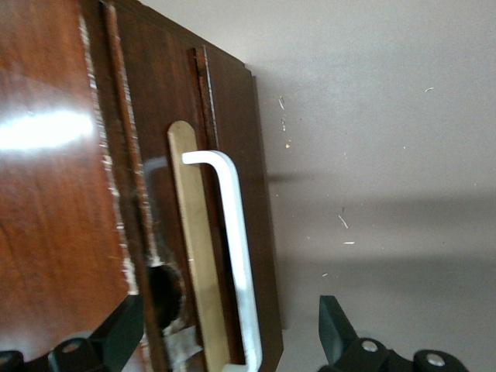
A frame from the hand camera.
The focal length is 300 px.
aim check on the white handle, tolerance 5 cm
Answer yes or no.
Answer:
no
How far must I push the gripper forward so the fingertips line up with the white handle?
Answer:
2.2 cm
